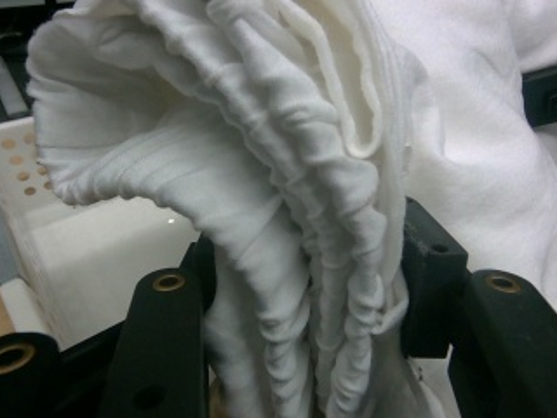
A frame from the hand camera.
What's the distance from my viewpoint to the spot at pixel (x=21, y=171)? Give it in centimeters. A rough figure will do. ~30cm
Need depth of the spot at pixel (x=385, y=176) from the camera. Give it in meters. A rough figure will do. ~0.07m
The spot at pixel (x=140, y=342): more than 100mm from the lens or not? no
